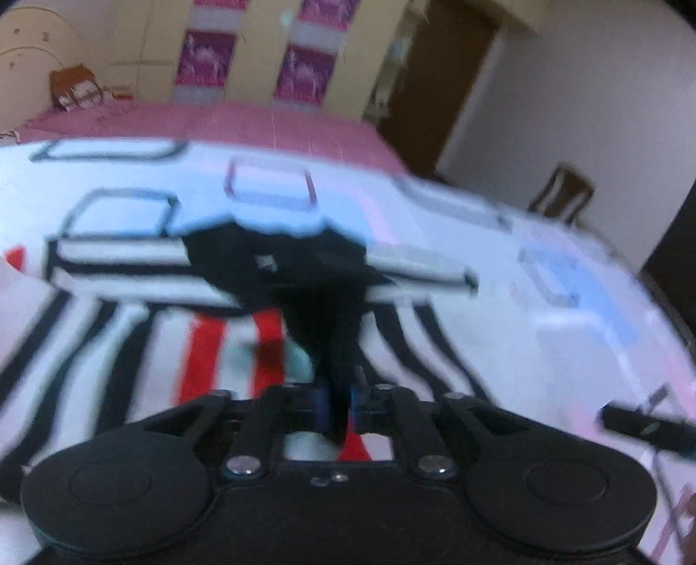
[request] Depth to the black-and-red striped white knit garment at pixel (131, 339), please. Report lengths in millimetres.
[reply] 161
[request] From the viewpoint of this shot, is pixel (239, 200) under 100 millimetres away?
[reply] No.
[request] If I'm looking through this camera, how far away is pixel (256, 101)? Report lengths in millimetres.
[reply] 2012
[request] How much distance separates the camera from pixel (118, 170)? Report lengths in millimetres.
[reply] 292
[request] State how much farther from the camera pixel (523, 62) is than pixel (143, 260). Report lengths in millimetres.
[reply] 1890
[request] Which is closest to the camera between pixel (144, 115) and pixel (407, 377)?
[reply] pixel (407, 377)
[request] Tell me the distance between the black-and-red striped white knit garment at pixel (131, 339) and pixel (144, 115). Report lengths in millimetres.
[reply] 1638
